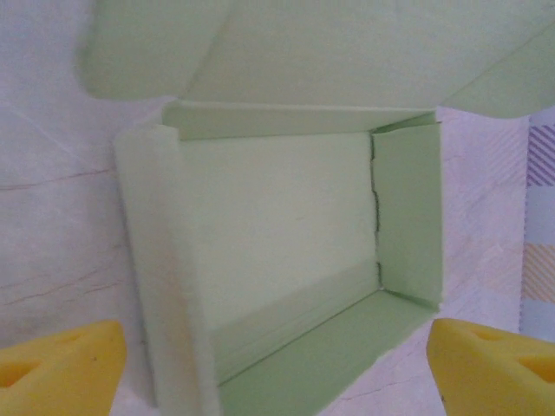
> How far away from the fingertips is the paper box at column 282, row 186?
8.0 cm
